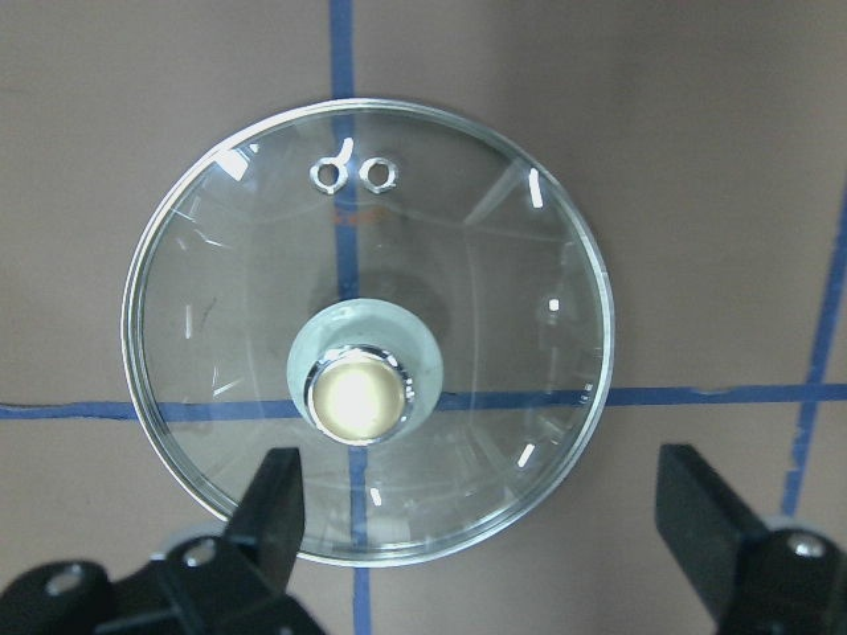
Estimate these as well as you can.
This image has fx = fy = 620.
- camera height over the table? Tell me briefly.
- The camera is 29.1 cm above the table.
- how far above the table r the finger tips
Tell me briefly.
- To bring its tips level with the table, the hand must descend 15.0 cm.
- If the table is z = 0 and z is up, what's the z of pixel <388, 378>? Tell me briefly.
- Relative to the table, the height of pixel <388, 378> is 6.5 cm.
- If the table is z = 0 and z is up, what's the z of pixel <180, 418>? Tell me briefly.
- Pixel <180, 418> is 0.0 cm above the table.
